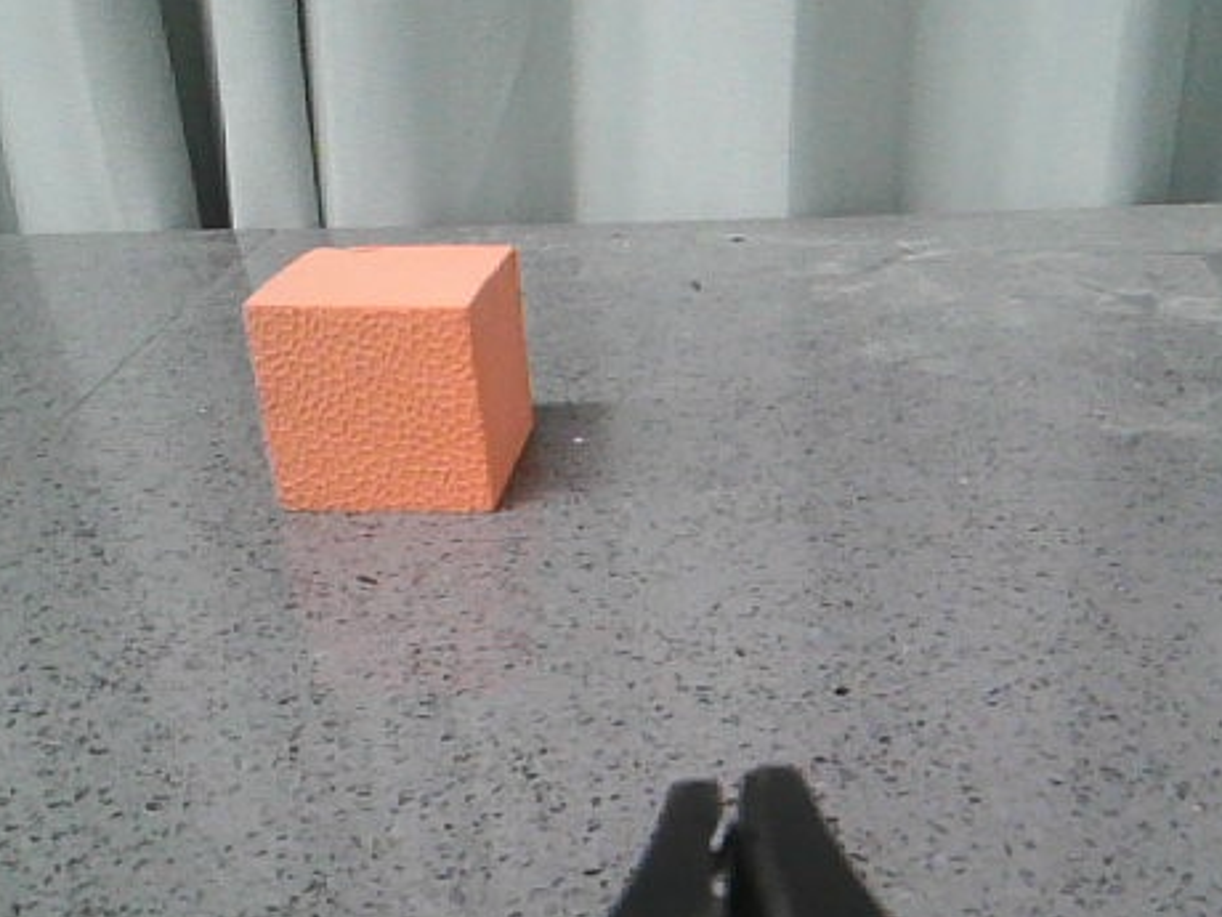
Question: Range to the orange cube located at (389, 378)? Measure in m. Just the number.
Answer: 0.345

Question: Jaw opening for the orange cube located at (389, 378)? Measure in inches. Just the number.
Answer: 3.1

